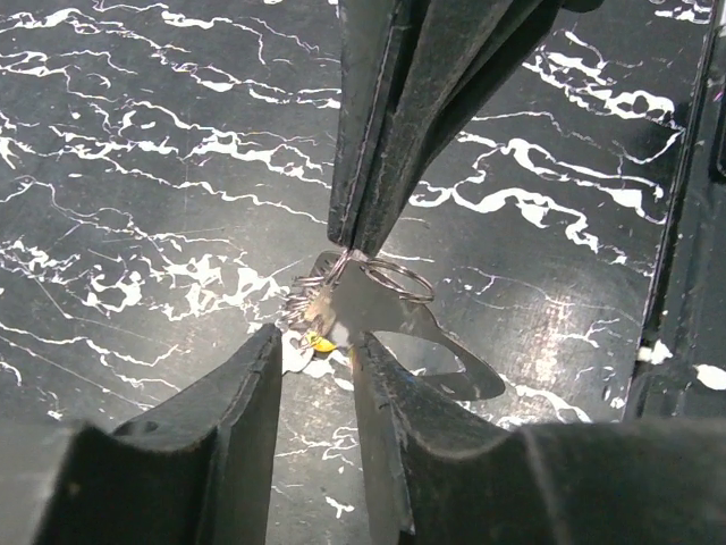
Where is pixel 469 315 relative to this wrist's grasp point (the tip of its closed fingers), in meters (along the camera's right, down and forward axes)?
(0.080, 0.008, 0.165)

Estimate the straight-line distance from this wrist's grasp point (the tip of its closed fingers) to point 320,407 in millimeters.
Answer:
161

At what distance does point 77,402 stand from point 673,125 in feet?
1.46

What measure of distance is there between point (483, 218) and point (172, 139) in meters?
0.24

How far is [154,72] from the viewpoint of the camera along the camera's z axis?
399 mm

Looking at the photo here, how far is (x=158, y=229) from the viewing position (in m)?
0.34

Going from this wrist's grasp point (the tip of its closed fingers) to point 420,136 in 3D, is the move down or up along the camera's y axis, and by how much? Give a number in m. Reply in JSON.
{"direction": "up", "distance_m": 0.047}

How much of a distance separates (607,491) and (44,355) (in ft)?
1.21

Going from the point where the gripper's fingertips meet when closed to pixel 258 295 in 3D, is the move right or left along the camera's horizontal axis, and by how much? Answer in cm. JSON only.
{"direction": "left", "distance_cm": 5.6}

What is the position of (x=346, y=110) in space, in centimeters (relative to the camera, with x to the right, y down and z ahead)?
(-0.4, -3.4, 10.3)

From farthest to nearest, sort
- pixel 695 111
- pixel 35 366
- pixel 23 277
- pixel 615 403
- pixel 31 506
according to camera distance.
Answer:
1. pixel 695 111
2. pixel 23 277
3. pixel 35 366
4. pixel 615 403
5. pixel 31 506

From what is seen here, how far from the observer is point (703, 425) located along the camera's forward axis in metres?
0.04

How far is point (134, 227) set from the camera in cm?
34.7

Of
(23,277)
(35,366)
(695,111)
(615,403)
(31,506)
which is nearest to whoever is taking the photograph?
(31,506)

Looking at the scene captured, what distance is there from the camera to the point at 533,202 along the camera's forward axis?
340 millimetres

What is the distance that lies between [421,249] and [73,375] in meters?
0.25

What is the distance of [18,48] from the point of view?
0.42m

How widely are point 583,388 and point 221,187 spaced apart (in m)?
0.27

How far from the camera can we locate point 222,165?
0.36 meters

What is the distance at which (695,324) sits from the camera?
30.9 centimetres

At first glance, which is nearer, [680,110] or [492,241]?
[492,241]

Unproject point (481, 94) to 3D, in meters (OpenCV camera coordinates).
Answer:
(0.030, -0.045, 0.128)

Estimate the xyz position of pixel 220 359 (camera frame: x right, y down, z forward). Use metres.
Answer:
(-0.092, 0.056, 0.309)

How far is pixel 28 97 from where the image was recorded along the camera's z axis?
0.40 metres

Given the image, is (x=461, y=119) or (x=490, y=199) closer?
(x=461, y=119)

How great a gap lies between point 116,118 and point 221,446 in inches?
15.70

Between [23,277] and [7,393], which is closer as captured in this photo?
[7,393]
